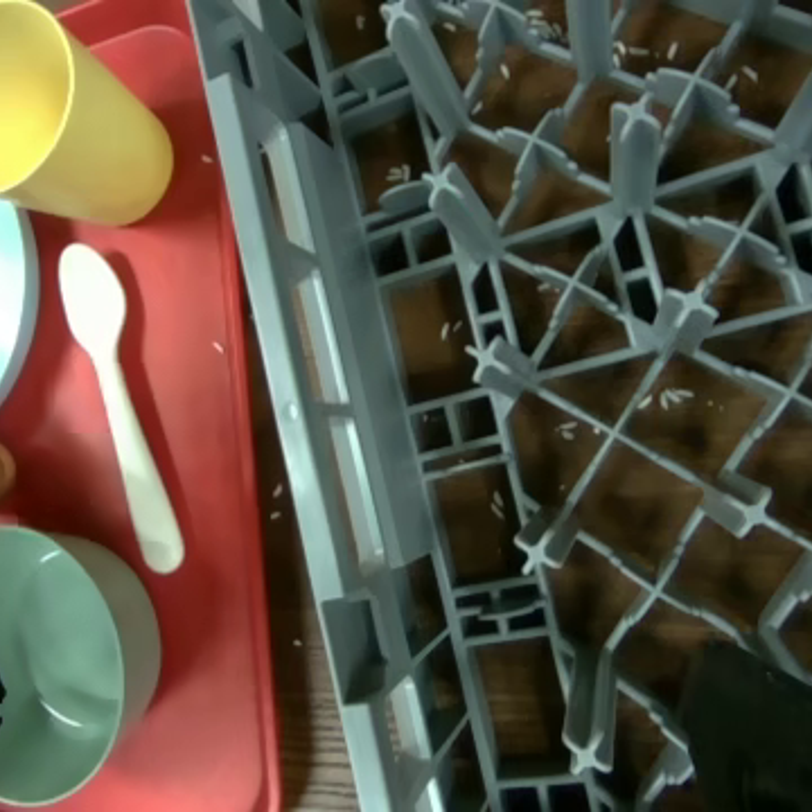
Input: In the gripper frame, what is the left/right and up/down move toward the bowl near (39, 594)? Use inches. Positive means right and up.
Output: (-5.6, -6.2)
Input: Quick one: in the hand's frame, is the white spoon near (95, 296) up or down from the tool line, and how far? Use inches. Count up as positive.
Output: -1.0
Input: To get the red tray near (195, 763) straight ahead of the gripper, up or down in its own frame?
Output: down
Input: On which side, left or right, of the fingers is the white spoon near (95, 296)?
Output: left
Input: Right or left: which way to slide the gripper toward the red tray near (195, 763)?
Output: left
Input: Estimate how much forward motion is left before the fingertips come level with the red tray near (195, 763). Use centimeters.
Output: 15.7
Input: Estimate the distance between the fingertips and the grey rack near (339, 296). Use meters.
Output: 0.173
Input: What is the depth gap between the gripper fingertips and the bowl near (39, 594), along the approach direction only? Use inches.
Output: 8.1
